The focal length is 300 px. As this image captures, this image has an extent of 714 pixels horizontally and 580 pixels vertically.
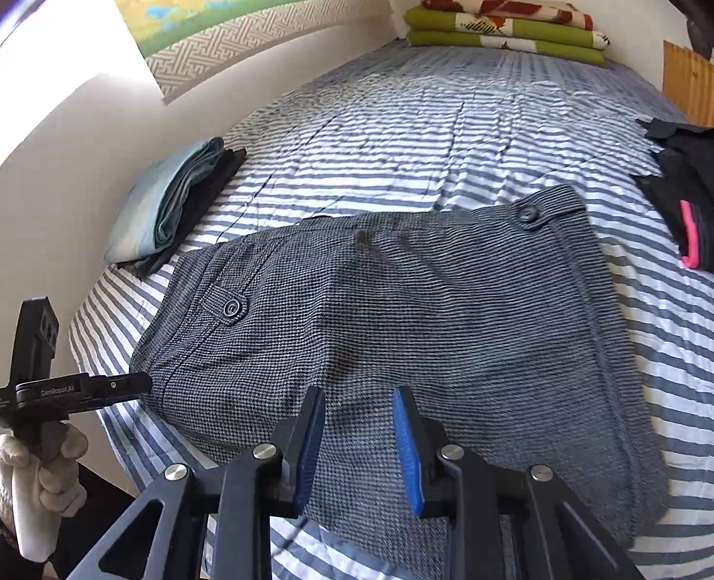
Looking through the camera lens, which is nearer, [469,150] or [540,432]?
[540,432]

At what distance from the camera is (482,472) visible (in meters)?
0.06

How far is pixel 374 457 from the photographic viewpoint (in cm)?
15.9

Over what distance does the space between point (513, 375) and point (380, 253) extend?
0.14 meters

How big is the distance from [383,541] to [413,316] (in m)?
0.15

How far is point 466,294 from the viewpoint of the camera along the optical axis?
20.5 centimetres

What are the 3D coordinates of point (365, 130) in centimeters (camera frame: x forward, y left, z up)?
(44.2, -1.4, 26.4)

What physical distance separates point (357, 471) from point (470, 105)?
0.55m

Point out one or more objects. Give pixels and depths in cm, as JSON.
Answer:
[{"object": "bed", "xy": [453, 109], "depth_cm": 42.7}, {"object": "folded grey houndstooth pants", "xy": [404, 321], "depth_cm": 20.6}]

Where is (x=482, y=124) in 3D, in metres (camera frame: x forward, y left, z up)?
(0.367, -0.184, 0.250)

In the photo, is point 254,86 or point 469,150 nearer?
point 469,150

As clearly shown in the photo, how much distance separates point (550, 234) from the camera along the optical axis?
0.633 ft

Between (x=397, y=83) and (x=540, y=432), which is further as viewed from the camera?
(x=397, y=83)

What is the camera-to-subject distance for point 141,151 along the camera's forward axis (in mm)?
510

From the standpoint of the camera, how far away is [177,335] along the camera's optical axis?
0.26m

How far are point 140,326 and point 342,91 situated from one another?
27.76 inches

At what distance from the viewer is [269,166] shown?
0.46m

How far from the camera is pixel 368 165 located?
0.37 m
